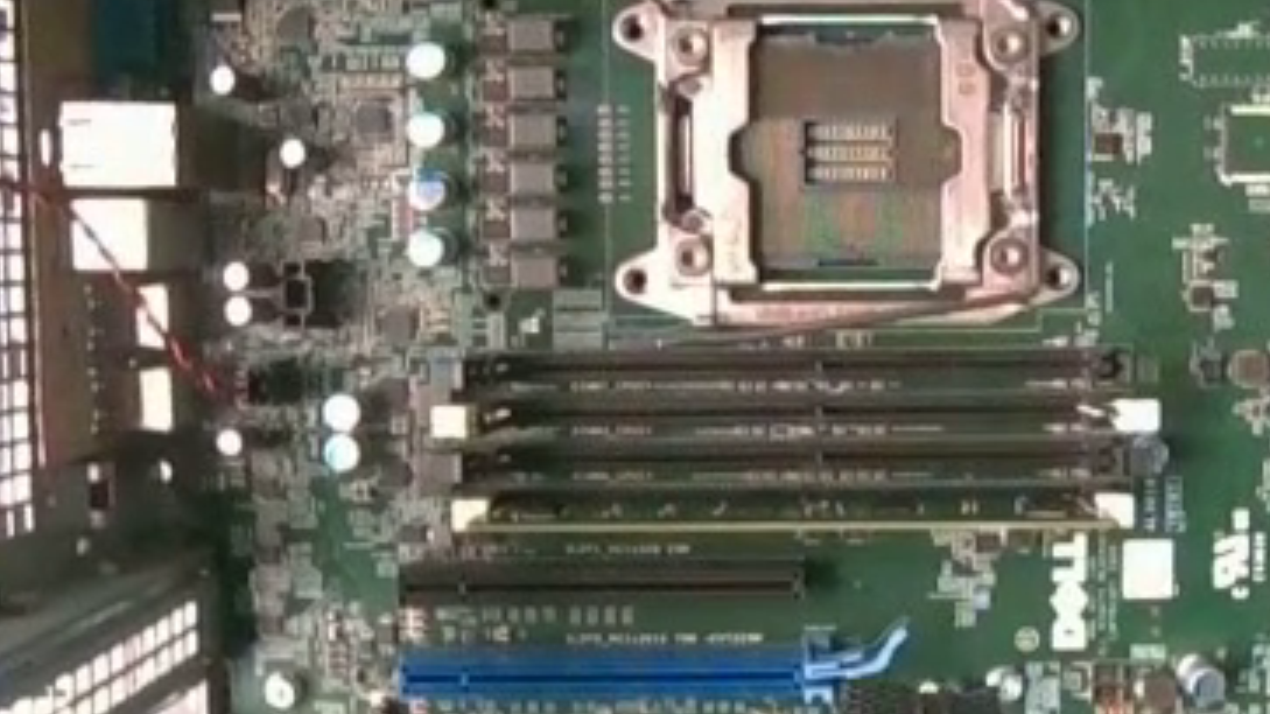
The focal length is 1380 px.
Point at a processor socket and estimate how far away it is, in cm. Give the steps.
Location: (851, 127)
Edge pixels: (661, 157), (1038, 151)
Size in pixels = √((1038 − 661)² + (157 − 151)²) = 377 px
Physical size ≈ 8.4 cm
Distance = focal length × physical size / size in pixels = 1380 × 8.4 / 377 = 30.7 cm
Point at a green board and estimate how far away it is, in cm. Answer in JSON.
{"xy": [1254, 110], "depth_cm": 31.3}
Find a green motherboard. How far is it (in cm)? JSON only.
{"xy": [820, 267], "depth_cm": 31.0}
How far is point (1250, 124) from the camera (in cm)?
31.3
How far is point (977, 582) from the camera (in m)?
0.317
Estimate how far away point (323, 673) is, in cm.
31.6
